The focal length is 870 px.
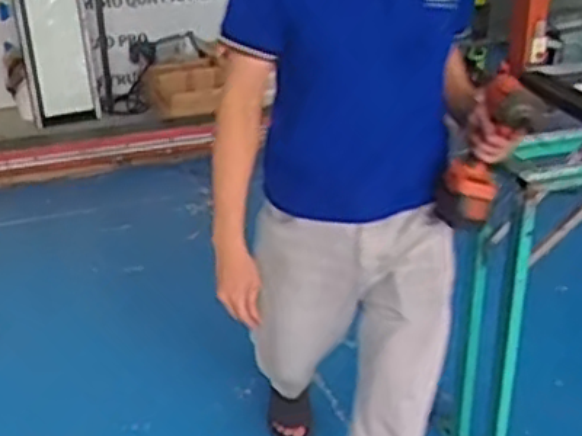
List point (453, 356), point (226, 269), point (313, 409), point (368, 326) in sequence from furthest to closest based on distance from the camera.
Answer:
point (313, 409) > point (453, 356) > point (368, 326) > point (226, 269)

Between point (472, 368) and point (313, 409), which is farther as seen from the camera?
point (313, 409)

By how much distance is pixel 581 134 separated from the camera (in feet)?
6.845

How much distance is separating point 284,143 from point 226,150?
10.7 centimetres

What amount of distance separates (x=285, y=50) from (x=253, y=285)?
416mm

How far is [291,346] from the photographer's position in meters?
1.857

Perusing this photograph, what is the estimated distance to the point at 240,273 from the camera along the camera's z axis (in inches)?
60.14

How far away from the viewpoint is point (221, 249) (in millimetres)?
1565

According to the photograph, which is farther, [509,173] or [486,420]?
[486,420]

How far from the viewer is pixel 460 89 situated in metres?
1.583

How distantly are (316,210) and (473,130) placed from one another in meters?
0.321

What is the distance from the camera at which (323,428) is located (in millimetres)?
2464

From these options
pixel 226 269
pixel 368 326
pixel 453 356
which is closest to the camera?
pixel 226 269

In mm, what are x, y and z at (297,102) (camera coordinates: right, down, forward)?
(11, -204, 1540)

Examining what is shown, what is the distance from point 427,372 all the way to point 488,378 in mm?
594

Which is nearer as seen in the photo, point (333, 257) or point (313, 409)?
point (333, 257)

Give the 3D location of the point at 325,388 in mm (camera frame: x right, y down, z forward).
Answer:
(99, 497, 2526)

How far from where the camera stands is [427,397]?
1.780 meters

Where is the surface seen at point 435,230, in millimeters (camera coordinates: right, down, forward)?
(273, 23, 1655)

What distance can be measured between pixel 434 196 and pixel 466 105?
174 millimetres

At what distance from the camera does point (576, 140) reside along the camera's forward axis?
6.740 feet

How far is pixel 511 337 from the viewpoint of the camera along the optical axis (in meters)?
2.231

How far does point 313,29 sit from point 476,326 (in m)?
1.007
